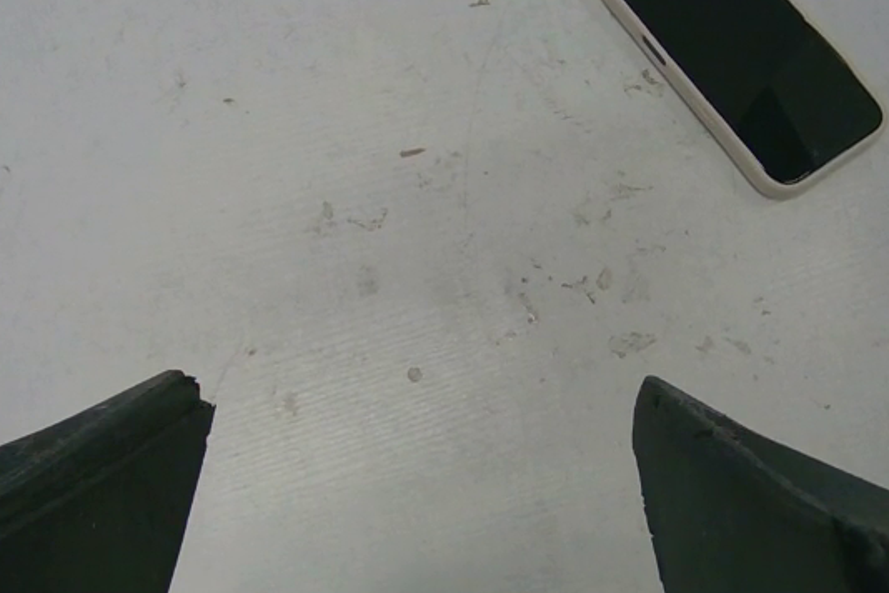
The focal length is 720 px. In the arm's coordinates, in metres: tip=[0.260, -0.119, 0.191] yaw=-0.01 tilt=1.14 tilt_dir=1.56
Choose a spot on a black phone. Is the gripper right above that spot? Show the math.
Black phone: pixel (748, 60)
Spot straight below the gripper: (427, 448)
Gap right in the image ≈ 0.155 m
Gap up in the image ≈ 0.187 m
Image right, in the arm's axes = (cos(yaw), sin(yaw)) = (cos(-0.01), sin(-0.01)) = (1.000, -0.010)
Image up, in the arm's axes = (-sin(yaw), cos(yaw)) = (0.010, 1.000)
Move = gap right × image right + gap up × image up = 0.155 × (1.000, -0.010) + 0.187 × (0.010, 1.000) = (0.157, 0.185) m
New position = tip + move = (0.260, -0.119) + (0.157, 0.185) = (0.417, 0.066) m
Distance to move = √(0.157² + 0.185²) = 0.243 m
Lined up (within 0.02 m)? 0.243 ≥ 0.02, so no
